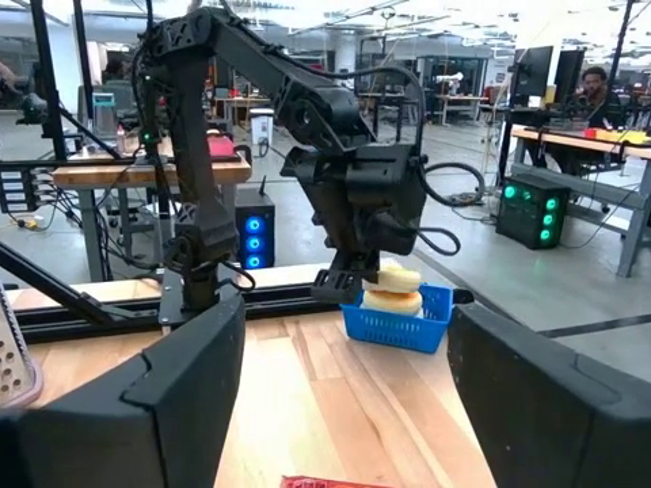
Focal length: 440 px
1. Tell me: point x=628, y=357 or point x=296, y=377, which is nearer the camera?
It looks like point x=296, y=377 is nearer.
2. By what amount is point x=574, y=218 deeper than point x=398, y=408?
Just about 3.23m.
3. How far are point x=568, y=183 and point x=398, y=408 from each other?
About 3.35m apart.
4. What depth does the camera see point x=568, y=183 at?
Roughly 3.31m from the viewpoint.
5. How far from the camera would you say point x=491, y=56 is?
4.95m or so.
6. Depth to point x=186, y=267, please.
I'd say 0.63m.
